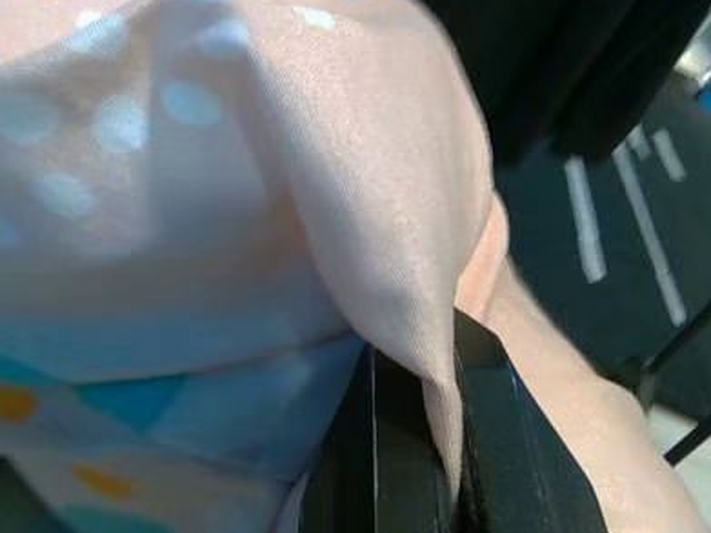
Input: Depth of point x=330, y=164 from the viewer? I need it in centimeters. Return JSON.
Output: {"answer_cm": 6.9}
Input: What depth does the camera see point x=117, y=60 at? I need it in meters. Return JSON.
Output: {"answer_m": 0.077}
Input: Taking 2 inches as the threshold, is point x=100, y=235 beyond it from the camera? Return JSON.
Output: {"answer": true}
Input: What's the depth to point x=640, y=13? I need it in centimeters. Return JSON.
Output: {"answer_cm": 67.0}
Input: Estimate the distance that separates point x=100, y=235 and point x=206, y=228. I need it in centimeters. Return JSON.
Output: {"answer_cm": 1.2}
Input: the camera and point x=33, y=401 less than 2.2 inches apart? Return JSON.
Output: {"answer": false}
